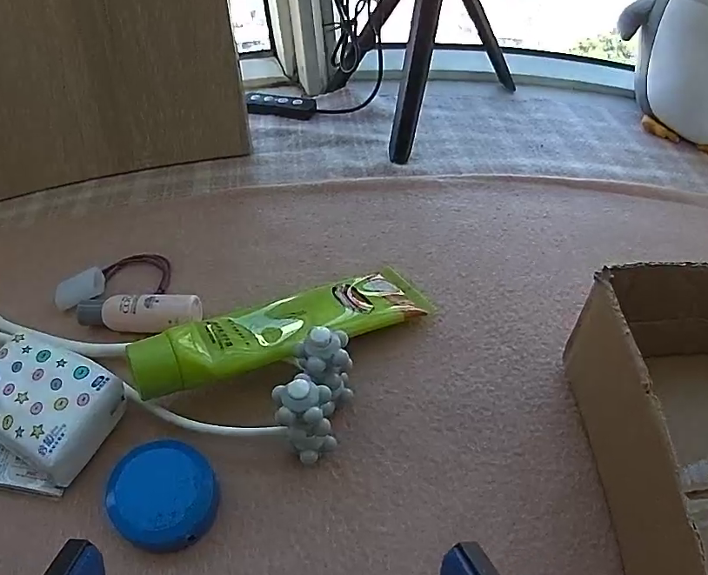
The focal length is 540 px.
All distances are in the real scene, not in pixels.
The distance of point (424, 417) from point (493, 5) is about 44.9cm.
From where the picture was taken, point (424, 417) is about 24.2cm away.
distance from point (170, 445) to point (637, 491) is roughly 19.9cm
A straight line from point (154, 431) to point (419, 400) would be 12.7cm long.
